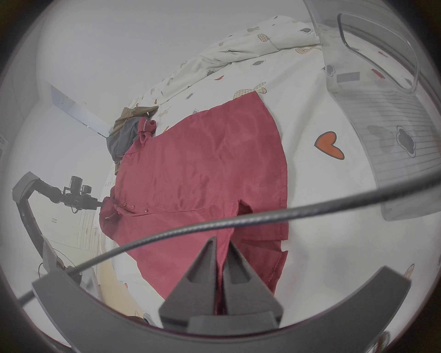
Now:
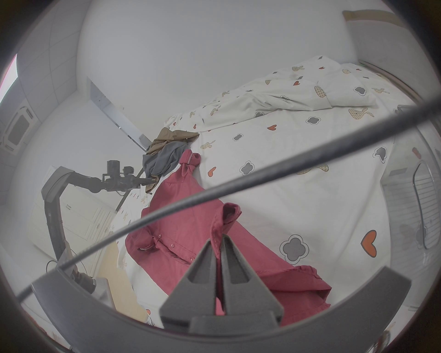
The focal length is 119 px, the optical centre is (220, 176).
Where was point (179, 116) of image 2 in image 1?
[140, 96]
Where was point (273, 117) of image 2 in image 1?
[223, 70]
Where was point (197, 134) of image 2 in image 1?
[157, 107]
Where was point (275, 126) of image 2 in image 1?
[222, 76]
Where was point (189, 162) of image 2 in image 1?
[144, 129]
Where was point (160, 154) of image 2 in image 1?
[122, 132]
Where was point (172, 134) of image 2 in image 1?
[131, 111]
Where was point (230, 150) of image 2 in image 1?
[182, 108]
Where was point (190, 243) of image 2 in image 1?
[146, 197]
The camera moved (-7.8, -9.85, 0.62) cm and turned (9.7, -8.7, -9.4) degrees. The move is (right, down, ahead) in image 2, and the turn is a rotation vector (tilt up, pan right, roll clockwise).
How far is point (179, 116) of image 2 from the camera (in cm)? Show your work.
In image 1: (140, 96)
Lens distortion: too large to triangulate
Depth ≈ 116.9 cm
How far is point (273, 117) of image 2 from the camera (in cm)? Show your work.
In image 1: (223, 70)
Lens distortion: too large to triangulate
Depth ≈ 41.6 cm
